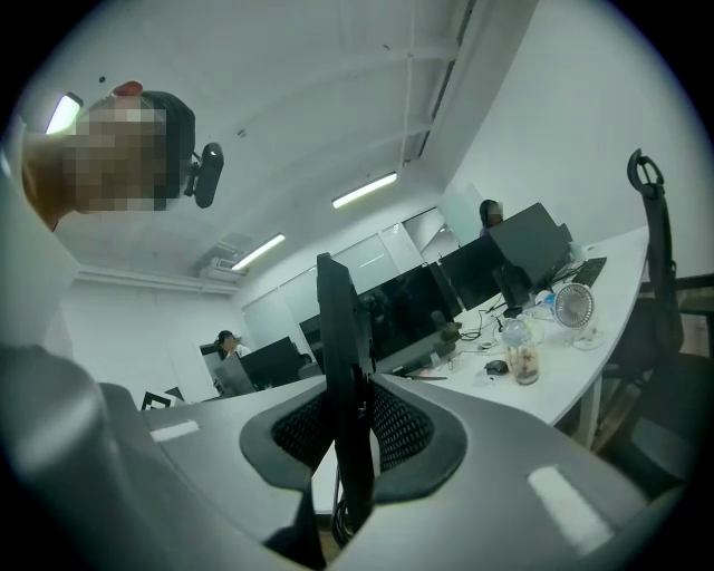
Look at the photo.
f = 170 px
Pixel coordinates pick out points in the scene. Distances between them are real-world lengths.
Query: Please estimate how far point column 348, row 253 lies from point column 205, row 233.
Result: Roughly 2.790 metres.
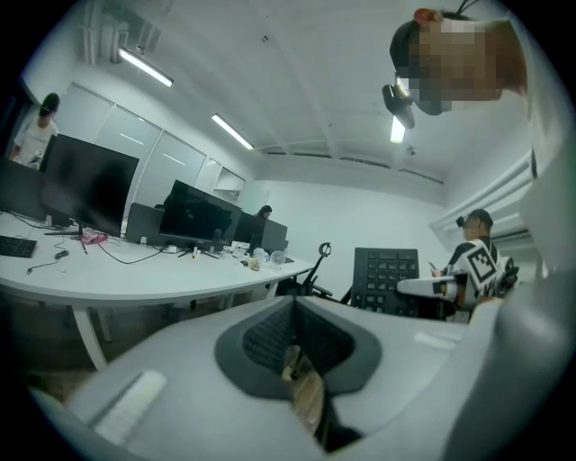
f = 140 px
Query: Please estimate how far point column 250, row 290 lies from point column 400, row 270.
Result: Roughly 2.476 metres.
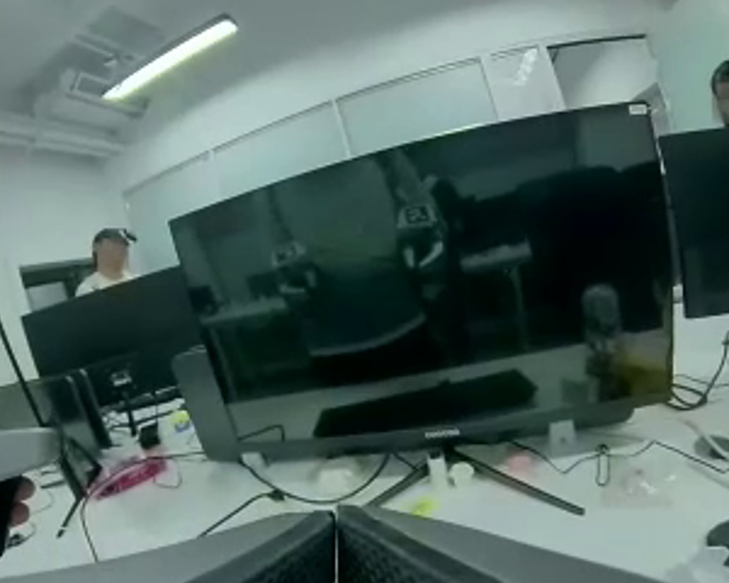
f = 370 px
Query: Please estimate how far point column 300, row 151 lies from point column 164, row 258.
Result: Roughly 1.725 metres.
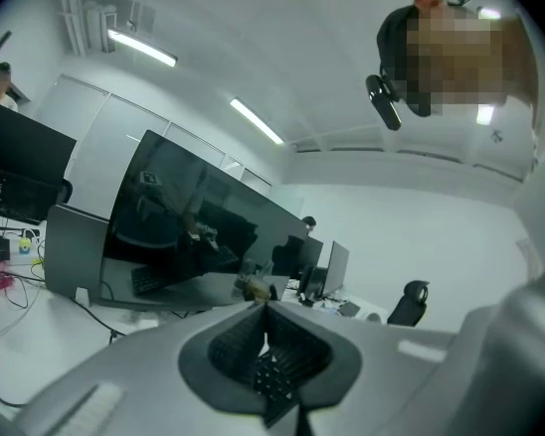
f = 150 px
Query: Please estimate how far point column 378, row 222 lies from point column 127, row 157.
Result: Roughly 4.145 metres.
